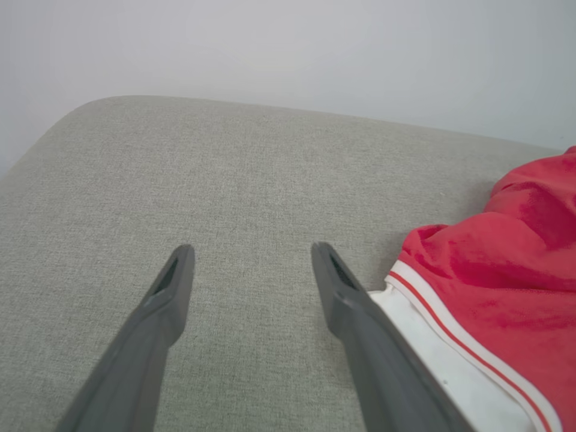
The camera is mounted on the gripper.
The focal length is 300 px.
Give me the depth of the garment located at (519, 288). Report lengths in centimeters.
About 20.2 centimeters
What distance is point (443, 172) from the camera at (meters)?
About 0.329 meters
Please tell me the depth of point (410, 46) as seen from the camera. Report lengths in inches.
About 19.7 inches
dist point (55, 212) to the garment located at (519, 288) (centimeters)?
About 35.8 centimeters
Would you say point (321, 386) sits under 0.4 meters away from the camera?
Yes
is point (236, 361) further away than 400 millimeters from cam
No
